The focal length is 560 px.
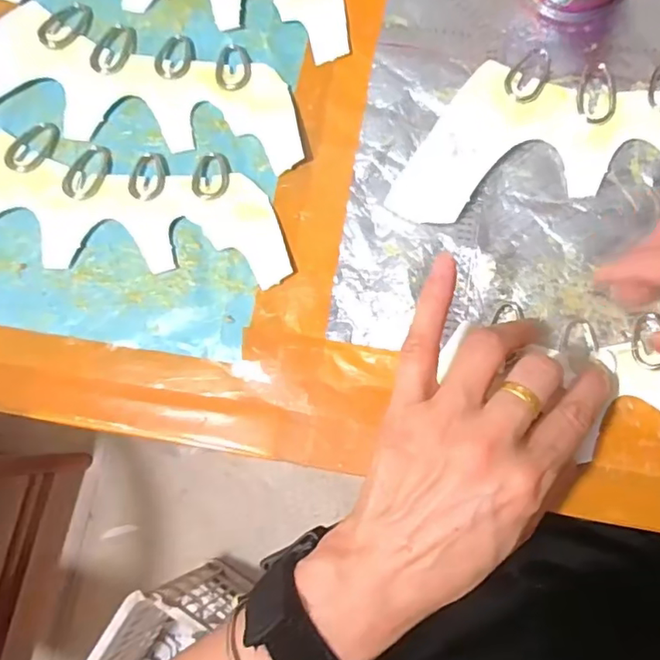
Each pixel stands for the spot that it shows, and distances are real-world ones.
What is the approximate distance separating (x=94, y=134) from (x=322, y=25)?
143 millimetres

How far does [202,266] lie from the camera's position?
321 millimetres

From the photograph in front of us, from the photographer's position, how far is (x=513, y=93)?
0.296m

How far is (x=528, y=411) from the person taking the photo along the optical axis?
21.5 centimetres

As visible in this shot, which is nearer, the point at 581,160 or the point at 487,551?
the point at 487,551

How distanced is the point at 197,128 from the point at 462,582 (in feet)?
0.908

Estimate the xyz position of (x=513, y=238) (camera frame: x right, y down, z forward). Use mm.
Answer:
(98, -48, 287)

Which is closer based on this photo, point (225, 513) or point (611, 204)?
point (611, 204)

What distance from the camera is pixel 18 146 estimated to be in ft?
1.164

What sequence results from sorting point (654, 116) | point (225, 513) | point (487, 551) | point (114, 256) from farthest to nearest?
point (225, 513) > point (114, 256) > point (654, 116) > point (487, 551)

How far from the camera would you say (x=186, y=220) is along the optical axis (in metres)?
0.328

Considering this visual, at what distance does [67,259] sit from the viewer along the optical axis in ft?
1.106

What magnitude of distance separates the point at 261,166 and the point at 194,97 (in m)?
0.058

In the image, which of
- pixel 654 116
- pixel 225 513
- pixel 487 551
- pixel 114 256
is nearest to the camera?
pixel 487 551

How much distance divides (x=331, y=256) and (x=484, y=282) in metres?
0.082

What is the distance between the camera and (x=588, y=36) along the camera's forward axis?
0.298 meters

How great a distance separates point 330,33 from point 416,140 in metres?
0.081

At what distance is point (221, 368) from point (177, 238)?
3.00 inches

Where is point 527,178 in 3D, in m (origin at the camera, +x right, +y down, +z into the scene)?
(0.108, -0.081, 0.293)

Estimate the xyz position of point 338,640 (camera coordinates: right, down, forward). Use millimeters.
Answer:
(4, 128, 227)

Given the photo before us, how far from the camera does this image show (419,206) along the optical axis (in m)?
0.298

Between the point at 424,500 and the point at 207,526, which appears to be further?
the point at 207,526

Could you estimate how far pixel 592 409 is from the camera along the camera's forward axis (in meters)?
0.235
